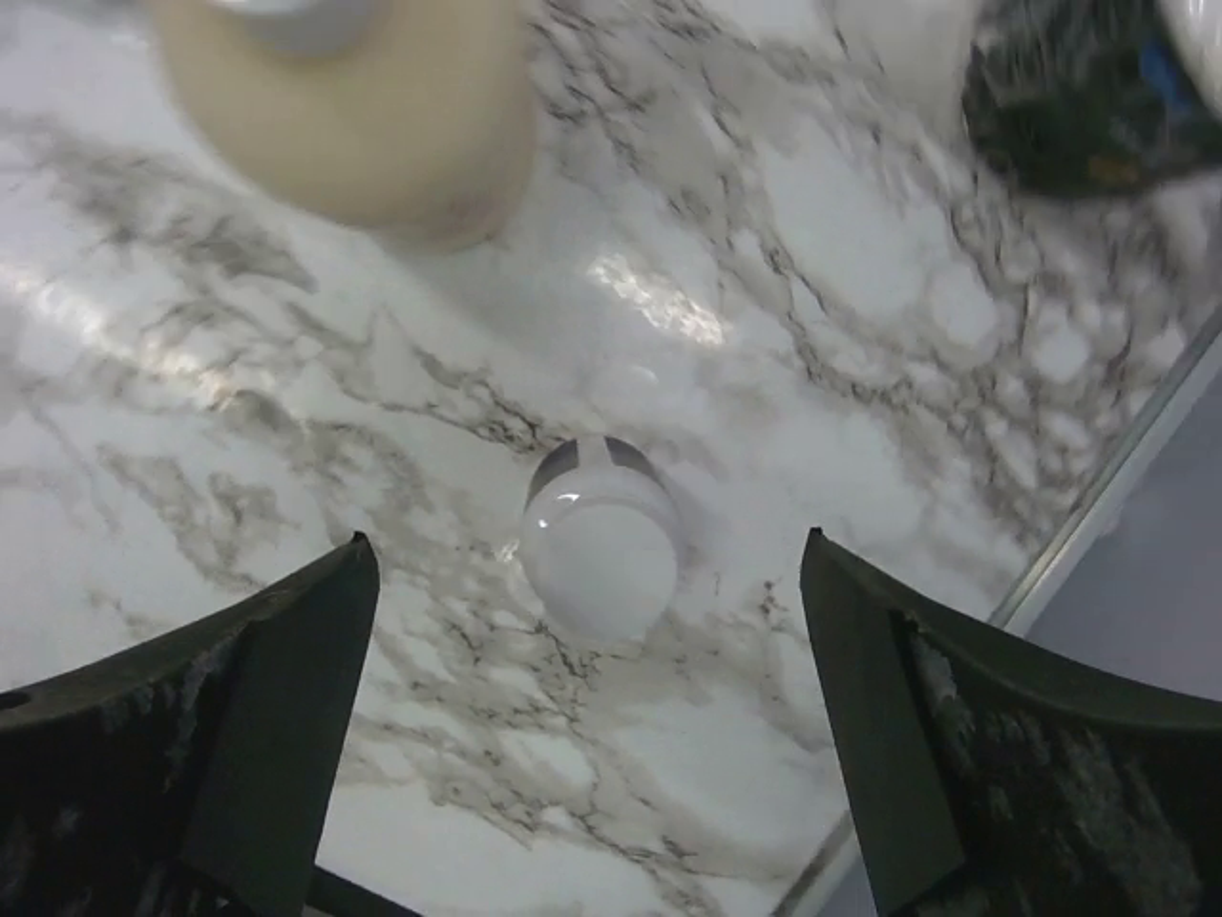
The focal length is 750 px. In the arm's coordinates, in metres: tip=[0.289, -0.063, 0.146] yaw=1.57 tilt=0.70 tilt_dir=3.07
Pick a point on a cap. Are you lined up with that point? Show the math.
Cap: at (302, 33)
Where the gripper would land if it went straight down: (581, 496)
Error right in the image ≈ -0.047 m
Error up in the image ≈ 0.096 m
Image right, in the arm's axes = (cos(yaw), sin(yaw)) = (cos(1.57), sin(1.57)) = (0.001, 1.000)
Image up, in the arm's axes = (-sin(yaw), cos(yaw)) = (-1.000, 0.001)
Move = error right · image right + error up · image up = -0.047 · (0.001, 1.000) + 0.096 · (-1.000, 0.001) = (-0.096, -0.047) m
Goal = tip + move = (0.289, -0.063) + (-0.096, -0.047) = (0.193, -0.110) m
Length of the move = √((-0.096)² + (-0.047)²) = 0.107 m
Lined up (within 0.02 m)? 0.107 ≥ 0.02, so no
